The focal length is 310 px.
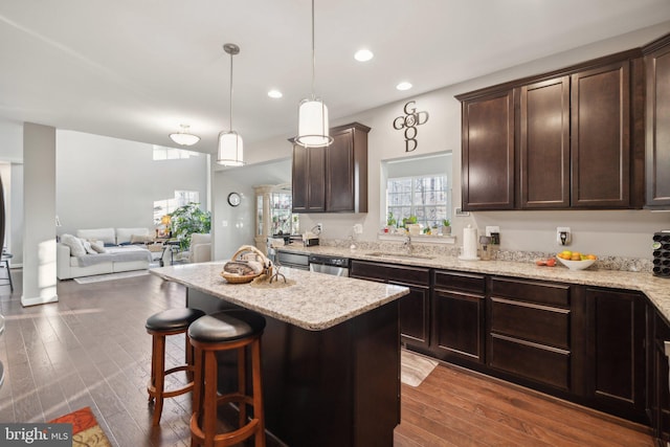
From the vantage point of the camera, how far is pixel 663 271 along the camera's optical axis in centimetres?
210

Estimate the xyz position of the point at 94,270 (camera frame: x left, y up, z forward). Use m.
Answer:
(5.32, -1.04, 6.76)

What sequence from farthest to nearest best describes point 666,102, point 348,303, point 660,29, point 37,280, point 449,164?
point 449,164 → point 37,280 → point 660,29 → point 666,102 → point 348,303

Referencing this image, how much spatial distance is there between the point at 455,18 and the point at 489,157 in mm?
1189

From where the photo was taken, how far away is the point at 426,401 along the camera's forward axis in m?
2.21

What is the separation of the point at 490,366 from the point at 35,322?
5.19 meters

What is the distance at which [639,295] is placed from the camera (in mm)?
1891

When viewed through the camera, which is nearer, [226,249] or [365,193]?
[365,193]

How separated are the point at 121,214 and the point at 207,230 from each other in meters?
2.54

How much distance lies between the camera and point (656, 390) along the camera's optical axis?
1673 mm

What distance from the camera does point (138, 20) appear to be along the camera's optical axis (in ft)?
7.43

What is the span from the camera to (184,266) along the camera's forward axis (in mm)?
2602

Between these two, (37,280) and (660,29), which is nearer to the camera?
(660,29)

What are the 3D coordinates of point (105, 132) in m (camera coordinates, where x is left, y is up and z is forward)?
(3.81, 1.51, 5.06)

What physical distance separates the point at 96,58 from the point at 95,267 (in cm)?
566

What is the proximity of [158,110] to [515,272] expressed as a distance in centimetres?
450

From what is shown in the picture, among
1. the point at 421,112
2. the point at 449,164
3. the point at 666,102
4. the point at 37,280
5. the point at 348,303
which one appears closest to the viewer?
the point at 348,303

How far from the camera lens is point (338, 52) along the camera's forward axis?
2.67 metres

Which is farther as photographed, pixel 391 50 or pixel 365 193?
pixel 365 193

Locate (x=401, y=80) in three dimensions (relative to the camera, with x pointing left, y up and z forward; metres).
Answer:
(-0.69, 1.49, 3.17)

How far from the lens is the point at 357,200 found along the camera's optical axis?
3.86 metres

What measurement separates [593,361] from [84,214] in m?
10.8

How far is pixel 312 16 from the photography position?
2119 millimetres
